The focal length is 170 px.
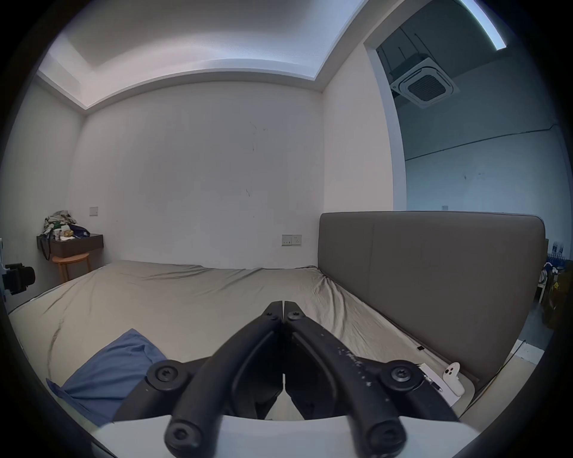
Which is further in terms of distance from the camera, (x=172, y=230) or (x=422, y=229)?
(x=172, y=230)

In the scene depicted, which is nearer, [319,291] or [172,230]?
[319,291]

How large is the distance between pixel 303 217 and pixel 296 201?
0.154 m

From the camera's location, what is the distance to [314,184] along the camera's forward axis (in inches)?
58.81

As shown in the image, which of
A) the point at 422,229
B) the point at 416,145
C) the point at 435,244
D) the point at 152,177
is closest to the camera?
the point at 435,244

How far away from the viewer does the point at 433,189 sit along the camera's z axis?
3.456 meters

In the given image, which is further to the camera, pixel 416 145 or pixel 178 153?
pixel 416 145

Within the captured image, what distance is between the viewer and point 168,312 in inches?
24.07

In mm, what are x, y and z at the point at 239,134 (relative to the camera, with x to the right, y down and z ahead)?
(-421, -854, 1325)

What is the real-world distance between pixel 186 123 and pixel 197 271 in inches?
53.12

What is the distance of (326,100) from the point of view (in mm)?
1356

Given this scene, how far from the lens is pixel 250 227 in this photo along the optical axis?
1.409 meters

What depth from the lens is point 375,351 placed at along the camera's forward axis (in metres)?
0.450

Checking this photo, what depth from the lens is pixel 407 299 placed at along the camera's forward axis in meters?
0.529

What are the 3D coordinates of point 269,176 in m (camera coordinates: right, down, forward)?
(-0.148, -0.458, 1.411)

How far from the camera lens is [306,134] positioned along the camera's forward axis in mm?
1444

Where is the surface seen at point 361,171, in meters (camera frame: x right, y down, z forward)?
(0.474, -0.366, 0.967)

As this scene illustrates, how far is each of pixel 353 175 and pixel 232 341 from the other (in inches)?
46.33

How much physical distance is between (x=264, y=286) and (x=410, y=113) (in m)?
6.243

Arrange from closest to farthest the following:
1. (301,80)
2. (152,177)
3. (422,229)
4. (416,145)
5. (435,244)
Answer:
(435,244)
(422,229)
(152,177)
(301,80)
(416,145)

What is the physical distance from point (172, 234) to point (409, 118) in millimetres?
6523

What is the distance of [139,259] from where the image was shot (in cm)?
119.6

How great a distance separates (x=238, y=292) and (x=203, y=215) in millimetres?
755
